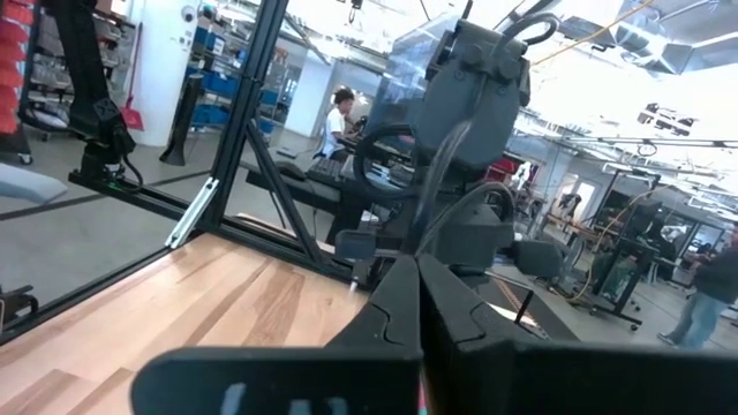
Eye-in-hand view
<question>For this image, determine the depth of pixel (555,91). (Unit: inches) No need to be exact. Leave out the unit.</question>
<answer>190</answer>
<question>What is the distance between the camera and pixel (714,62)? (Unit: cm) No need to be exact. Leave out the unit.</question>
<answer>389</answer>
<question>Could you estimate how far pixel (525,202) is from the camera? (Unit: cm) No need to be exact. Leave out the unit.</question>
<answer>518</answer>
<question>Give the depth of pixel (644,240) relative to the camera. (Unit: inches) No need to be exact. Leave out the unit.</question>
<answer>186</answer>
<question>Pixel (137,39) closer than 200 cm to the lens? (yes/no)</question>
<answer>no</answer>
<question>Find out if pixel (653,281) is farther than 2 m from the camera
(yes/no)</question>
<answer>yes</answer>
